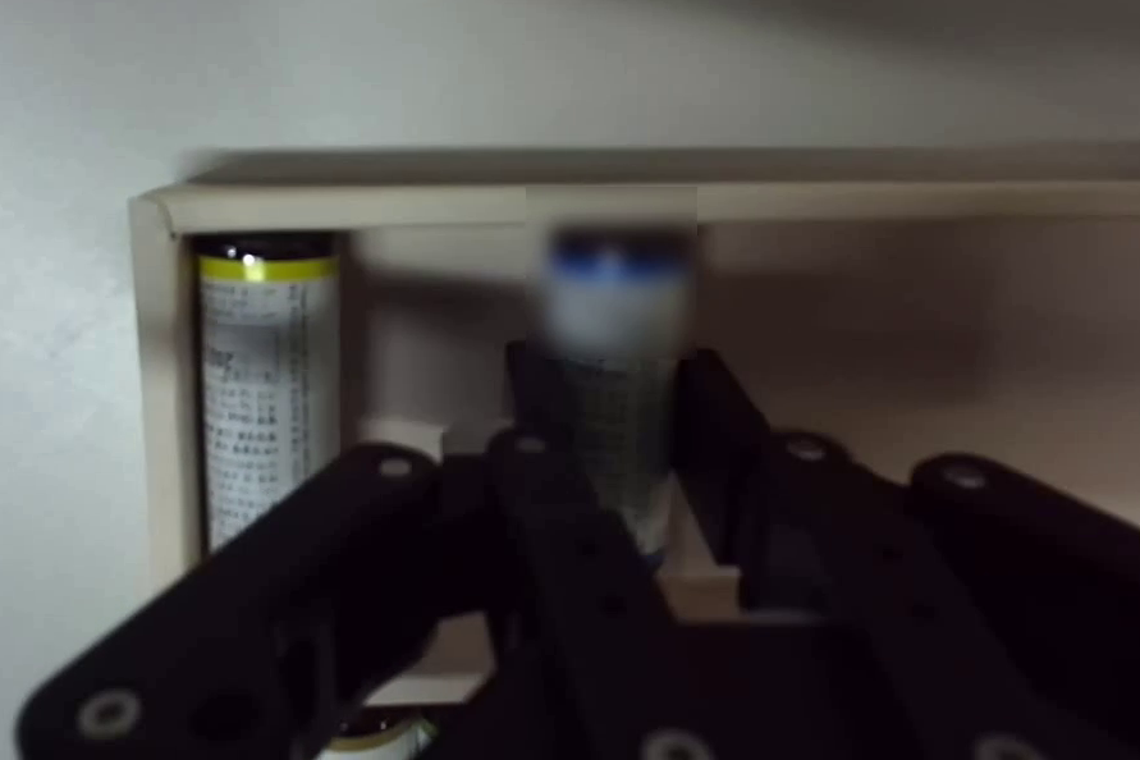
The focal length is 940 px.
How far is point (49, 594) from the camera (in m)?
0.190
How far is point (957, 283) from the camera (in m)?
0.184
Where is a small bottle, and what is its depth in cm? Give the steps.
Pixel: (269, 271)
Edges: (203, 393), (338, 388)
Size in the image = sqrt((338 - 203)^2 + (393 - 388)^2) = 135 px
Real size: about 2.3 cm
Depth = focal length * real size / size in the image = 940 * 2.3 / 135 = 16.0 cm
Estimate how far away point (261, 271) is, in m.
0.156
